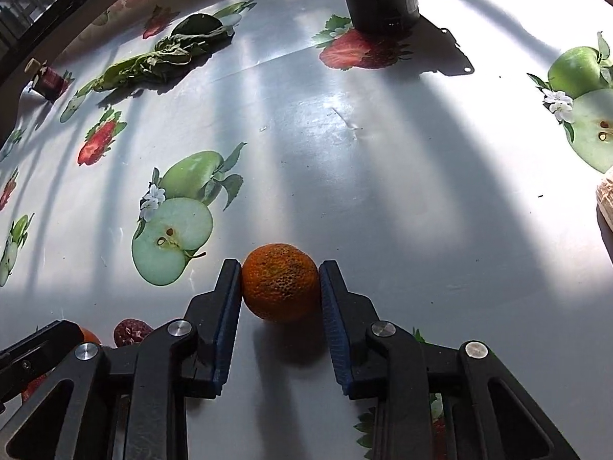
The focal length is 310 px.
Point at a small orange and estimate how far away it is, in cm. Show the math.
Location: (280, 277)
Edge pixels: (280, 243), (280, 322)
Span in pixels = 322 - 243 = 79 px
Real span ~ 3.0 cm
Depth = focal length * real span / span in pixels = 310 * 3.0 / 79 = 11.8 cm
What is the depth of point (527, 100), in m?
0.132
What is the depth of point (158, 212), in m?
0.192
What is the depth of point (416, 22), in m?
0.202
